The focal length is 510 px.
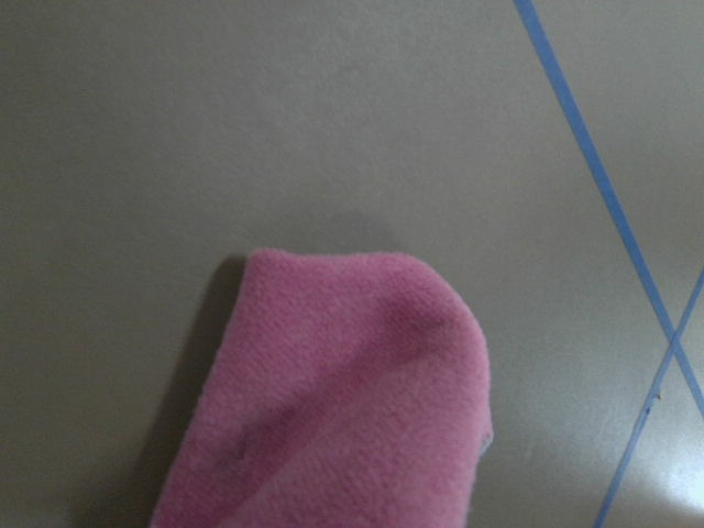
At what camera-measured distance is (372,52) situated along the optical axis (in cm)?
16.8

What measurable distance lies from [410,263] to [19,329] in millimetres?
107

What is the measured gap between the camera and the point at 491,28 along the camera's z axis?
0.664 feet

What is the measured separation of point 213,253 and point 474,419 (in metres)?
0.09

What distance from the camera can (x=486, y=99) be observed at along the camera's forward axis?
20.5 centimetres

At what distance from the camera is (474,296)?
0.703 feet

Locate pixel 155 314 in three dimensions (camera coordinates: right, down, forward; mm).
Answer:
(-52, 14, 135)

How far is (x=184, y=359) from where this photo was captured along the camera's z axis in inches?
5.55

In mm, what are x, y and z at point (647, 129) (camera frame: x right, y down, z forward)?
(170, -77, 293)

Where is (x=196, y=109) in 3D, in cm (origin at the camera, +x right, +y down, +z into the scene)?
(-4.2, -4.1, 13.5)

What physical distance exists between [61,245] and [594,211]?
0.803 feet

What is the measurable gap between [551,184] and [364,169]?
0.369ft

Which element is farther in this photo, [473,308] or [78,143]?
[473,308]

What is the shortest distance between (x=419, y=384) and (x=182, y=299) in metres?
0.07

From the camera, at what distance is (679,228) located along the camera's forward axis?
1.097ft

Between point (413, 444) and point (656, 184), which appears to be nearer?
point (413, 444)

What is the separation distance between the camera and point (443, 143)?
0.19m

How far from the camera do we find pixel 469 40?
195mm

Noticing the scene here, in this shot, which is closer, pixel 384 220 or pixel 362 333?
pixel 362 333

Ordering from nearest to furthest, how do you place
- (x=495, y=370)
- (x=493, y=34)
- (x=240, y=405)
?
(x=240, y=405), (x=493, y=34), (x=495, y=370)

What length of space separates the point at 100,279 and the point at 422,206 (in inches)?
4.43

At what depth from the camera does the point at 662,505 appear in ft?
1.22

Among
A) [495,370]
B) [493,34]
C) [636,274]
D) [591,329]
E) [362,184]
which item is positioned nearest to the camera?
[362,184]
